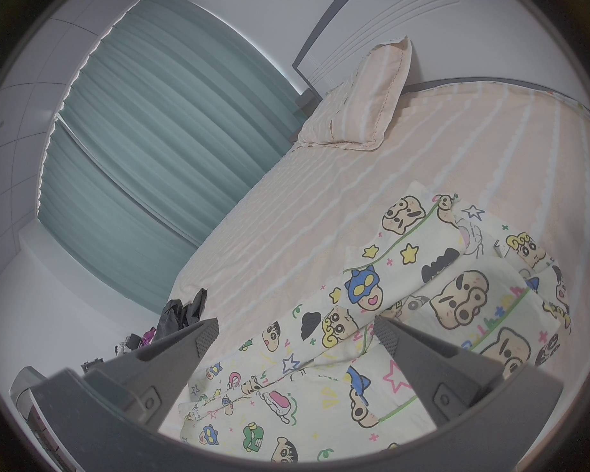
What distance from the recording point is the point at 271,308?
27.8cm

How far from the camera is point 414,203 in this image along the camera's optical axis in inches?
6.47

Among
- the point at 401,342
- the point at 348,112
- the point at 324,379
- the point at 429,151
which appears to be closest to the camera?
the point at 401,342

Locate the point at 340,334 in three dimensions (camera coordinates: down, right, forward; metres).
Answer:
(0.104, 0.049, 0.155)

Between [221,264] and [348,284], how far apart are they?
554 mm

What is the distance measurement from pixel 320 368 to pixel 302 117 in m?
1.70

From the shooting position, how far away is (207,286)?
58.5cm

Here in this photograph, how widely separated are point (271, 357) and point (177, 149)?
1.66 meters

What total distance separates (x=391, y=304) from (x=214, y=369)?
36.0cm

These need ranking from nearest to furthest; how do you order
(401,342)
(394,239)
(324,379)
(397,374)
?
(401,342)
(397,374)
(324,379)
(394,239)

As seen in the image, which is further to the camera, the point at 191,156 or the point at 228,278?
the point at 191,156

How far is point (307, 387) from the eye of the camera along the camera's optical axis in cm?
13.6

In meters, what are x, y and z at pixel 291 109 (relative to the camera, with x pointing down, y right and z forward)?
(-1.133, -0.028, 1.270)

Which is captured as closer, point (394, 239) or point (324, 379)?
point (324, 379)

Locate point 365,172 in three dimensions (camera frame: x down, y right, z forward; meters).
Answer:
(-0.140, 0.155, 0.334)

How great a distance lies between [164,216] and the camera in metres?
1.39

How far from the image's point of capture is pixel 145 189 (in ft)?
3.99

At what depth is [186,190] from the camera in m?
1.34

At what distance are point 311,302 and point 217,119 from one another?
5.144 feet

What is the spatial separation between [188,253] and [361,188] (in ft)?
6.14

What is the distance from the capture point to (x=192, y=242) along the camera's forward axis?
1578 millimetres

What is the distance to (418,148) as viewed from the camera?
0.26 m
